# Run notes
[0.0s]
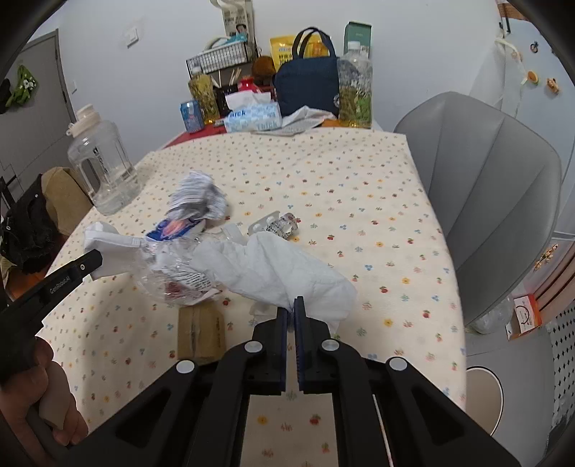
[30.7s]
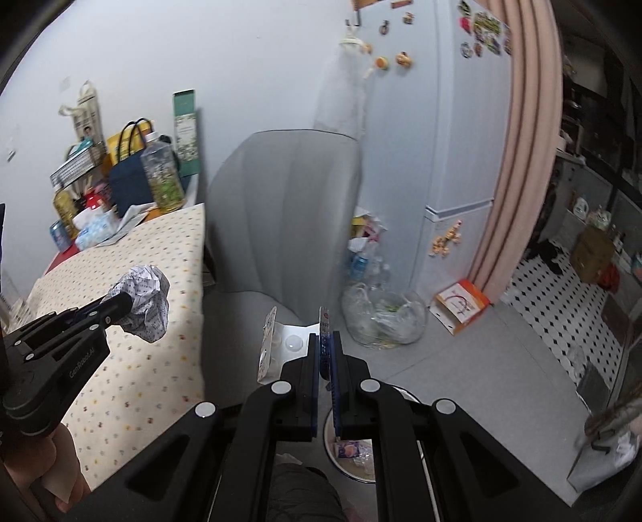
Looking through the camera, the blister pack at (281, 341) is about 5 inches away.
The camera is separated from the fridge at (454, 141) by 24 inches.
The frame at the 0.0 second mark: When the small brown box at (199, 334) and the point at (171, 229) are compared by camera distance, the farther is the point at (171, 229).
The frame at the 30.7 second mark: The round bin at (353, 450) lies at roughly 23 inches from the camera.
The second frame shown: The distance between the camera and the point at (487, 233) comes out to 40 inches.
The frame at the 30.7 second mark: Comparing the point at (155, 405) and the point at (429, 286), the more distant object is the point at (429, 286).
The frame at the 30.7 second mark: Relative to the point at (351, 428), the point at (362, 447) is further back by 21 inches.
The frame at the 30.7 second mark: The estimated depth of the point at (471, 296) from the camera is 43 inches.
